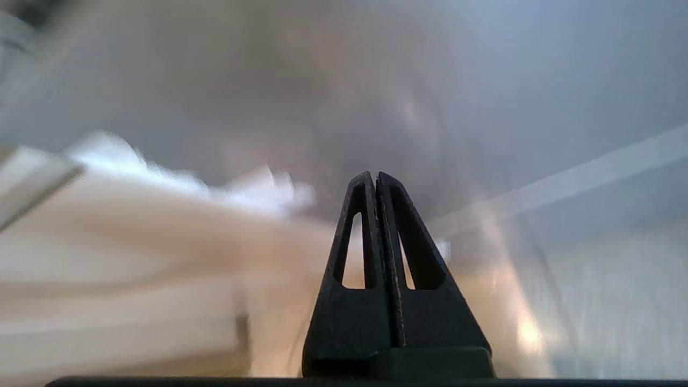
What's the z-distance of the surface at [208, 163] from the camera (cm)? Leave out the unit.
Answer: 32.0
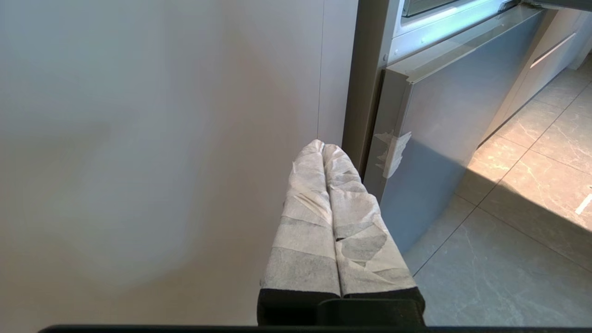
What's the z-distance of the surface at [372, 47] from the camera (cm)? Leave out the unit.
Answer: 45.6
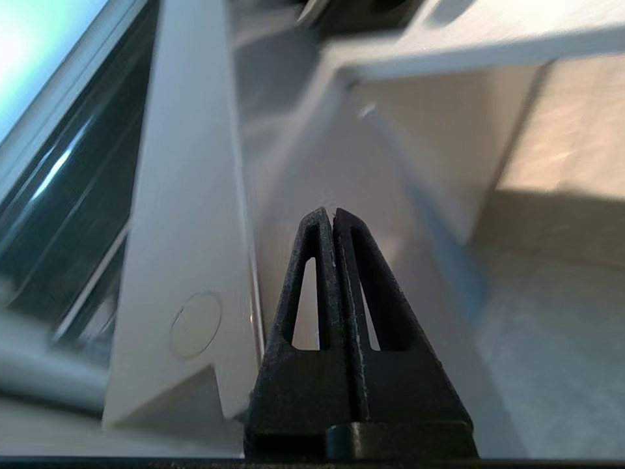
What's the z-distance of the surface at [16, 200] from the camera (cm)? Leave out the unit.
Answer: 46.5
